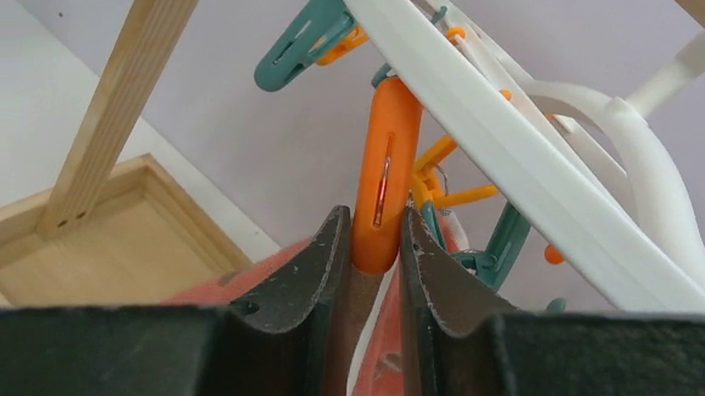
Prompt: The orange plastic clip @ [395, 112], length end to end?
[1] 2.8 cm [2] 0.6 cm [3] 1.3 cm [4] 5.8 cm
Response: [4] 5.8 cm

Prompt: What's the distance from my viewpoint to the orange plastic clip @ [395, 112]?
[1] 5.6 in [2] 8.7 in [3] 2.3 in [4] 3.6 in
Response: [1] 5.6 in

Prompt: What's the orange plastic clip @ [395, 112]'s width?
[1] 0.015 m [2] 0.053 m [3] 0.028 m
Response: [1] 0.015 m

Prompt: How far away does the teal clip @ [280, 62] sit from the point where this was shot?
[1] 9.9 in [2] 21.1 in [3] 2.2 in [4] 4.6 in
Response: [1] 9.9 in

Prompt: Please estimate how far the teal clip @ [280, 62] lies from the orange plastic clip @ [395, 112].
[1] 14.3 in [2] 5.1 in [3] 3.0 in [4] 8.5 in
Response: [2] 5.1 in

